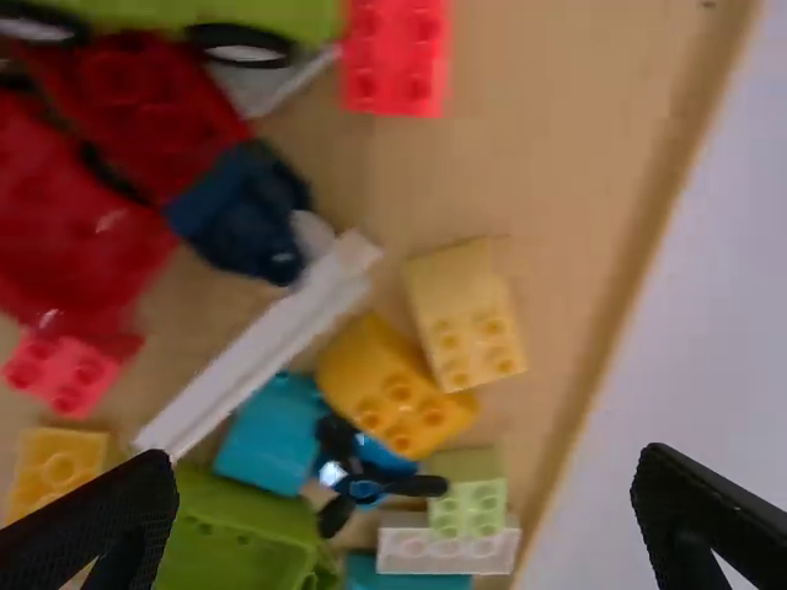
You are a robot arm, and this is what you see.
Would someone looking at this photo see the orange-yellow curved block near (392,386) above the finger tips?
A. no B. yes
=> B.
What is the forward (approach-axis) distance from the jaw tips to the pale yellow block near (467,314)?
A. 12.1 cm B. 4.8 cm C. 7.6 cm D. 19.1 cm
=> C.
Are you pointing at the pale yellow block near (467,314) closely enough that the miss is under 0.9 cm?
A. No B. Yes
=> A.
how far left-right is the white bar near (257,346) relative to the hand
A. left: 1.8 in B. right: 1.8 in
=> A.
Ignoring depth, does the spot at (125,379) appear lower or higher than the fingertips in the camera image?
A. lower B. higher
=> B.
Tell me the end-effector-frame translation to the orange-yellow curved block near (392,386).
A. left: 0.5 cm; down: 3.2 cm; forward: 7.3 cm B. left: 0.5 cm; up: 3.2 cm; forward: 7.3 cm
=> A.
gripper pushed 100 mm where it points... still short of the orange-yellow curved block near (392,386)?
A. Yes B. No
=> B.
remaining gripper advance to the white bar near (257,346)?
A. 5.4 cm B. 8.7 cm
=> A.
